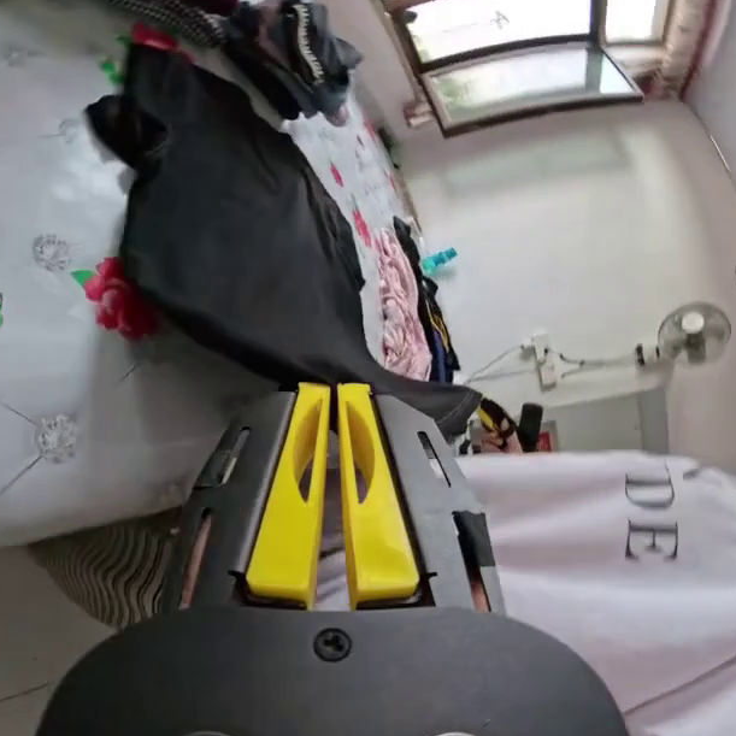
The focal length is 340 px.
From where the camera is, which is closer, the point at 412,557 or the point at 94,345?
the point at 412,557

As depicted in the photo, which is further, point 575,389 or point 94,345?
point 575,389

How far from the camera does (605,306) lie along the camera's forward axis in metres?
1.742

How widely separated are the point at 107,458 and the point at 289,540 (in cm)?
20.6

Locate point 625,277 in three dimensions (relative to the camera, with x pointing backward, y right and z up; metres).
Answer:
(-1.694, 1.573, 0.555)

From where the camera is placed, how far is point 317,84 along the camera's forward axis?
1.523ft

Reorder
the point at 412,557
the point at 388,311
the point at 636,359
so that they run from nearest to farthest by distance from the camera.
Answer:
1. the point at 412,557
2. the point at 388,311
3. the point at 636,359

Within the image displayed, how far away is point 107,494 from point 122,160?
0.304m

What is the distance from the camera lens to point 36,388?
150mm

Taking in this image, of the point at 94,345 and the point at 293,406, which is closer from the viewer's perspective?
the point at 293,406

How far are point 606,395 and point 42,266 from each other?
2.290m

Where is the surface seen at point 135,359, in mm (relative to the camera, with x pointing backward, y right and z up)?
(-230, -184, 8)

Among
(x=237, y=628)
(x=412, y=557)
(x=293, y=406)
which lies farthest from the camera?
(x=293, y=406)

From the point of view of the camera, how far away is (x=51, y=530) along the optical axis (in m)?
0.144

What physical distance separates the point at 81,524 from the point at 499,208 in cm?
238.3

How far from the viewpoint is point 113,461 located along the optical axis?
19.1 centimetres

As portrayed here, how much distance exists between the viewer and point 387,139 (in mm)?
2138

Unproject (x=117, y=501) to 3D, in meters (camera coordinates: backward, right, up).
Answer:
(-0.191, -0.181, -0.096)

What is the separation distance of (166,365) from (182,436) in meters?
0.063

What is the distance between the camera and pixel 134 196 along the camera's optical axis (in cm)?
24.3

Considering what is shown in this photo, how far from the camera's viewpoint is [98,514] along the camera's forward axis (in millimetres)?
177

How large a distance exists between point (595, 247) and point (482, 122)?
1.011m

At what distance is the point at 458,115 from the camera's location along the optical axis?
1.772m
